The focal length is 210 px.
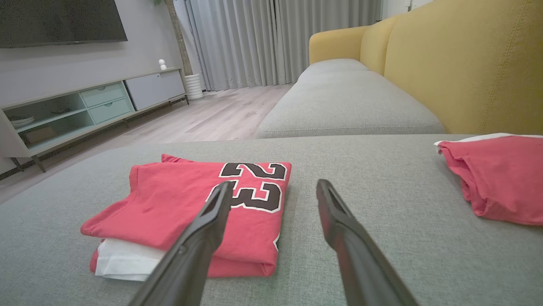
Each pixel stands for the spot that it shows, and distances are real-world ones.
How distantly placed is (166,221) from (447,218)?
29.1 cm

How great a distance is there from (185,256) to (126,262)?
7.30 inches

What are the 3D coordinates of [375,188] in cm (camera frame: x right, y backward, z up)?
(13.0, -25.8, -4.4)

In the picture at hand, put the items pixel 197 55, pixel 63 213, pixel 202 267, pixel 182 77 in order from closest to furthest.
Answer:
pixel 202 267, pixel 63 213, pixel 182 77, pixel 197 55

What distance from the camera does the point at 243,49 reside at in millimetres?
3702

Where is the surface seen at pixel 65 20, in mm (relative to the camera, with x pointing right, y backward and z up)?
(-1857, -1867, 1198)

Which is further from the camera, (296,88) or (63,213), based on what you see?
(296,88)

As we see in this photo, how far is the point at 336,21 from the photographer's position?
3.19 m

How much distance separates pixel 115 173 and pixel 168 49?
11.267 ft

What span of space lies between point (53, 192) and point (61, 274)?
0.829ft

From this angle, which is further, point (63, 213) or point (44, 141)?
point (44, 141)

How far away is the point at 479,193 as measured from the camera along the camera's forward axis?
20.4cm

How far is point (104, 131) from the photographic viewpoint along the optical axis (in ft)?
7.59

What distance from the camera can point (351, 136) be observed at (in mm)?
448

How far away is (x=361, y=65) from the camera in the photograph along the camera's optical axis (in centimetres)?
174.0

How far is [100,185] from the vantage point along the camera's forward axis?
0.37 meters

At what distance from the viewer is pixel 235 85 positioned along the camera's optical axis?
4.01 meters

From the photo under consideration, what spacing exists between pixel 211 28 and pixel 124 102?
7.446 feet

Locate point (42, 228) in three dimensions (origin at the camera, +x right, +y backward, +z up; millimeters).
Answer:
(-332, -280, -108)

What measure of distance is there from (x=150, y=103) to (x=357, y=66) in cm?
220.4

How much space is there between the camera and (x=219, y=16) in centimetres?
359.0

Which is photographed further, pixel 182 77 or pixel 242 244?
pixel 182 77

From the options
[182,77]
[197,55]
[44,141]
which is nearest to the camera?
[44,141]
